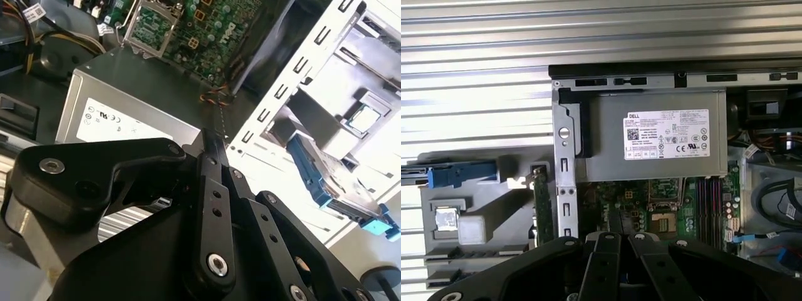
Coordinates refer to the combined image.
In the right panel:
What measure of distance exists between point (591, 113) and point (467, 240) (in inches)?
6.77

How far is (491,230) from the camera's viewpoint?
0.252 meters

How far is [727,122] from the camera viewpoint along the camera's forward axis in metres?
0.373

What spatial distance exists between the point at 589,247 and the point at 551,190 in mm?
259

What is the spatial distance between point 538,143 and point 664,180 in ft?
0.641

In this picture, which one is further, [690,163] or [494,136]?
[494,136]

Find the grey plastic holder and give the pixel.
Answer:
(495, 194)

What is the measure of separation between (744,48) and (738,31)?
0.028 meters

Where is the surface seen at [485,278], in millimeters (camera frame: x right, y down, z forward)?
(-40, 43, 84)

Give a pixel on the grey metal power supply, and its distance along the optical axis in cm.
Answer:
[607, 144], 22.1 cm

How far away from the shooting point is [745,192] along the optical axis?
37.9 cm

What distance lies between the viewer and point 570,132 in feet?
0.676

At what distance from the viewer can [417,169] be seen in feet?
0.737

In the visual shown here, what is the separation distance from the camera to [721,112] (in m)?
0.222

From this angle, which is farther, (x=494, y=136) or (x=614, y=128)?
(x=494, y=136)

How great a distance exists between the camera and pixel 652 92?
0.219 metres

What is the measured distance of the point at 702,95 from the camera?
0.221 metres

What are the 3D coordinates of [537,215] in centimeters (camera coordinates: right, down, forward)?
(-7.8, 7.6, 30.0)

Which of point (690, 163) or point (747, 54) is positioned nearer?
point (690, 163)
